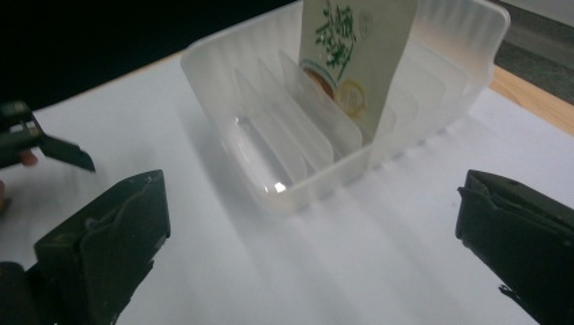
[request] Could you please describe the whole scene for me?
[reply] A translucent plastic rack with dividers sits on a white surface, with a printed packet standing upright in one of its slots. Dark gripper fingers show at the lower left and right edges, and another dark object is partly visible at the far left.
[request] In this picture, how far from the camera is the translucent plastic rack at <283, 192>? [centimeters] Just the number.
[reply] 20
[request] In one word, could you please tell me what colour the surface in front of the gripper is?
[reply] White
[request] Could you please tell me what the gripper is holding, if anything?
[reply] Nothing; its fingers are open.
